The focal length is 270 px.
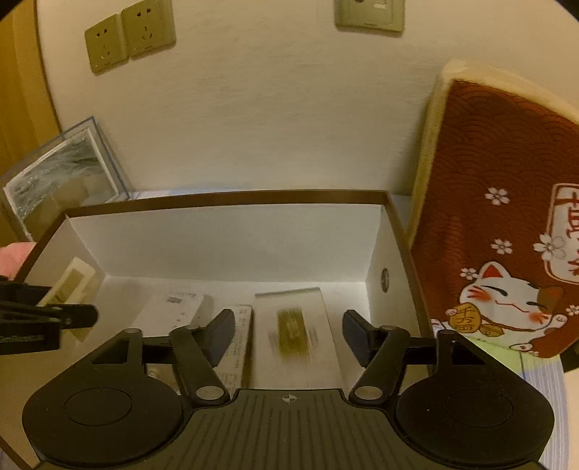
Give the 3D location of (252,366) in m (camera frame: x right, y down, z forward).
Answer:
(-0.028, 0.090, 0.194)

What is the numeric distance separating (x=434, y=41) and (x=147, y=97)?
409mm

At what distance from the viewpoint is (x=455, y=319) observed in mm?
211

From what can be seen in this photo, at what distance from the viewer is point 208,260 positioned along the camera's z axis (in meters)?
0.265

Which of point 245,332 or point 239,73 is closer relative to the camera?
point 245,332

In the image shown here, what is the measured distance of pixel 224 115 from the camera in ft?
1.121

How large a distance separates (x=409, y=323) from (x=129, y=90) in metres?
0.464

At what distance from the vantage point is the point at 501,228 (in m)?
0.143

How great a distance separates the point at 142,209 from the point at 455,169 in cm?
25.0

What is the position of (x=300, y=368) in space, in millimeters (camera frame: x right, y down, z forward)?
(9, 88, 188)

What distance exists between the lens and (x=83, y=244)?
26.1cm

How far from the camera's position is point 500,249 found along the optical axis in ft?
0.496

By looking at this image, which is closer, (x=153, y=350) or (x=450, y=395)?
(x=450, y=395)

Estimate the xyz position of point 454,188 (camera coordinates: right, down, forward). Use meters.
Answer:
(0.106, -0.039, 0.147)

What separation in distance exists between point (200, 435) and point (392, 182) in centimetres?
40.8

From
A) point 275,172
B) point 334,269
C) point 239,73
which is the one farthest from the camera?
point 275,172

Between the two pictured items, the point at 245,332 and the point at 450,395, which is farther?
the point at 245,332

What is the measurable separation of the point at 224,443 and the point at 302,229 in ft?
0.645

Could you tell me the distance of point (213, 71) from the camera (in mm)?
295

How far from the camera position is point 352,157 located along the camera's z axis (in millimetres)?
365

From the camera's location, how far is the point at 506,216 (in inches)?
5.35

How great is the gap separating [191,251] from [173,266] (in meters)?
0.040

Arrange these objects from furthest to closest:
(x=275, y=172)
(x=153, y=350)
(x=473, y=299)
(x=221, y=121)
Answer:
1. (x=275, y=172)
2. (x=221, y=121)
3. (x=473, y=299)
4. (x=153, y=350)
